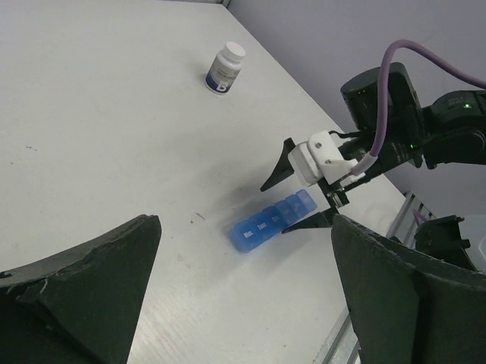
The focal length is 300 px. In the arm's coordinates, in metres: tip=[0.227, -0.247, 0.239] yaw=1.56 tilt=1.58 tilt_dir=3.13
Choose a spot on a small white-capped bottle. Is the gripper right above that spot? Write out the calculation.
Small white-capped bottle: at (225, 68)
Where the gripper would land: (142, 325)
Error right in the picture: about 0.034 m
Error up in the picture: about 0.415 m
Picture right, in the arm's axes = (cos(yaw), sin(yaw)) = (cos(1.56), sin(1.56)) = (0.011, 1.000)
Picture up, in the arm's axes = (-sin(yaw), cos(yaw)) = (-1.000, 0.011)
Move = error right * picture right + error up * picture up = 0.034 * (0.011, 1.000) + 0.415 * (-1.000, 0.011) = (-0.415, 0.039) m
Target = tip + move = (0.227, -0.247) + (-0.415, 0.039) = (-0.188, -0.208) m
Distance to move = sqrt((-0.415)^2 + 0.039^2) = 0.417 m
Lined up (within 0.02 m)? 0.417 >= 0.02, so no
